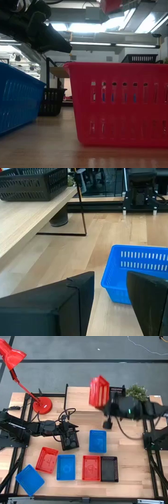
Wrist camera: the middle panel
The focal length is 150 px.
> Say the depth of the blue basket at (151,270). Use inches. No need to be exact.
Depth: 12 in.
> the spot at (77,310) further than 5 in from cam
no
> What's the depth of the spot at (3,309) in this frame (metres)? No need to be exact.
The spot at (3,309) sits about 0.04 m away.
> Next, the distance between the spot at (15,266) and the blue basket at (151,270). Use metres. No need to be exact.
It's about 0.34 m.
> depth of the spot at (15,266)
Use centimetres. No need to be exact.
The depth is 42 cm.
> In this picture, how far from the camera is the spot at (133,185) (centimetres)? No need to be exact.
Maybe 51 cm.
